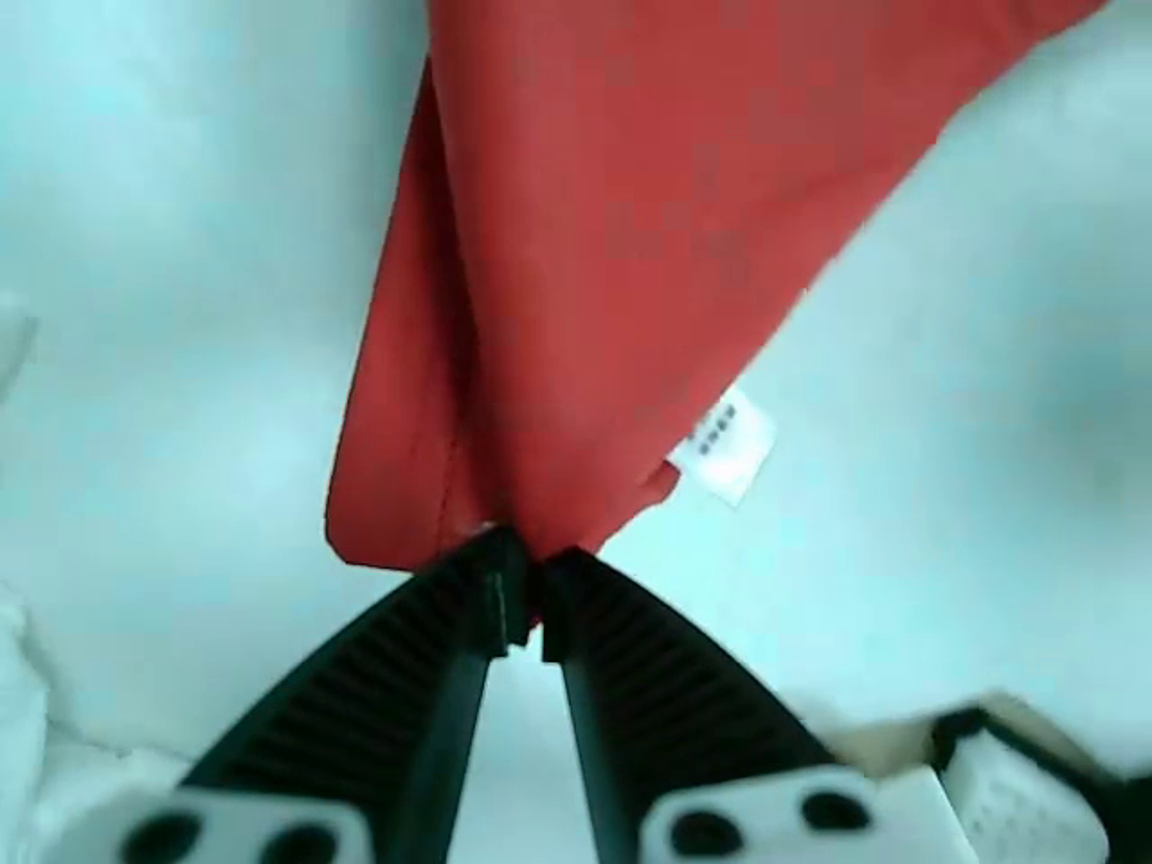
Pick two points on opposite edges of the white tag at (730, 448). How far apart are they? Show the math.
True span ≈ 2.6 cm
Endpoints: (699, 483), (764, 412)
Span in pixels = sqrt((764 - 699)^2 + (483 - 412)^2) = 96 px
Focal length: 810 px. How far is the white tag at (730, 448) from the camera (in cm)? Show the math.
Depth = focal length * true span / span in pixels = 810 * 2.6 / 96 = 21.9 cm
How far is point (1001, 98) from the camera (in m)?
0.191
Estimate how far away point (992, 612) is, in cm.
24.3
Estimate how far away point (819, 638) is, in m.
0.247
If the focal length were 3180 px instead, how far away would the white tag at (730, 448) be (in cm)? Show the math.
Depth = focal length * true span / span in pixels = 3180 * 2.6 / 96 = 86.1 cm
